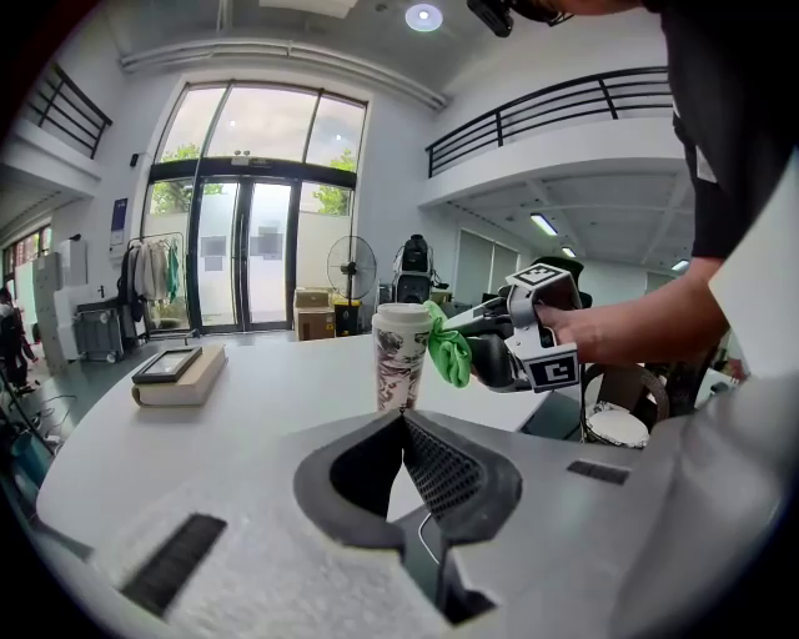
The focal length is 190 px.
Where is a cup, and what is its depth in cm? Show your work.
Position in the image: (400, 356)
Edge pixels: (375, 356), (425, 356)
Size in pixels = 425 - 375 = 50 px
True size ≈ 7.2 cm
Distance from the camera = focal length · true size / size in pixels = 190 · 7.2 / 50 = 27.4 cm
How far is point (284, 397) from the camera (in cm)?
32.3
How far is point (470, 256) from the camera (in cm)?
438.2
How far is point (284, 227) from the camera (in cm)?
250.1
